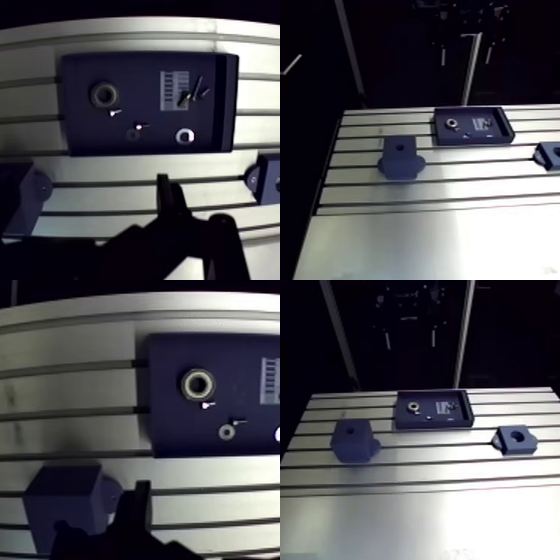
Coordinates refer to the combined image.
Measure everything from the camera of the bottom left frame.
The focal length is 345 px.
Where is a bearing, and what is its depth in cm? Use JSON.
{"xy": [197, 384], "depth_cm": 34.8}
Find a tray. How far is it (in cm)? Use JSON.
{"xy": [245, 351], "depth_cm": 33.9}
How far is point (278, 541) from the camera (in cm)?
43.7
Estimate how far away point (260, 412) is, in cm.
36.3
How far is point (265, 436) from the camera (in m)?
0.372
